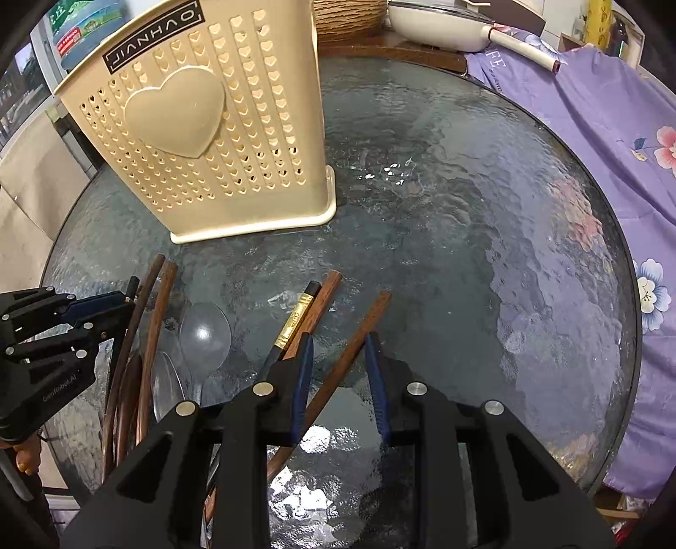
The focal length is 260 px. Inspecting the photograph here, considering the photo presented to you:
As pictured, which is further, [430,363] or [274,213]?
[274,213]

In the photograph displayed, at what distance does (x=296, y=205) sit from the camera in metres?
0.15

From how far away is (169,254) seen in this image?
0.581 feet

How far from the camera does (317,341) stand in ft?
0.45

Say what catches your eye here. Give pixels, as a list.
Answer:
- glass table [486, 254]
- brown chopstick [359, 334]

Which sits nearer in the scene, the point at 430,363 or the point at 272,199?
the point at 430,363

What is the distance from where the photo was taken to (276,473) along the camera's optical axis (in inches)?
4.01

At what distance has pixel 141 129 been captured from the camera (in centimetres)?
8.5

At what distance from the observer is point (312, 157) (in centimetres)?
12.3

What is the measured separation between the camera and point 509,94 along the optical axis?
15.16 inches

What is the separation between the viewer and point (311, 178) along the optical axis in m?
0.14

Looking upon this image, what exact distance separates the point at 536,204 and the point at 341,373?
0.21 m

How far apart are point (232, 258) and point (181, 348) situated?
7.1 centimetres

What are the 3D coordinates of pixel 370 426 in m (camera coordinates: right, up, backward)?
(0.016, -0.077, -0.113)

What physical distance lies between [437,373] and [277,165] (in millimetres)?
137

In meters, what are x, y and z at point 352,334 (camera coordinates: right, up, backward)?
(0.008, -0.033, -0.137)

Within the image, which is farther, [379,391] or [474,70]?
[474,70]
